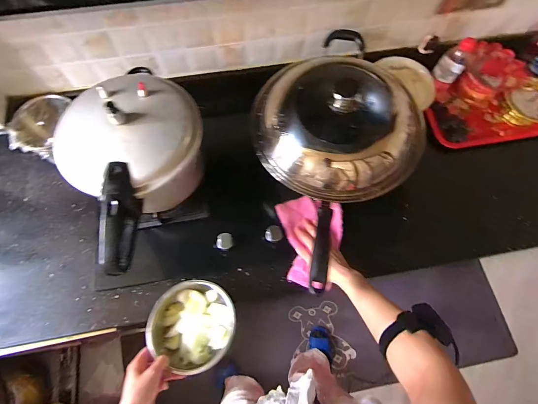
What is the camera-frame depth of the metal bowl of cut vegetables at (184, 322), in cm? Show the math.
Edges: (190, 279), (190, 375)
Physical size across the view ≈ 20.2 cm
Apparent size = 375 - 279 = 96 px
Focal length ≈ 300 px
Depth = focal length * physical size / apparent size = 300 * 20.2 / 96 = 63.1 cm
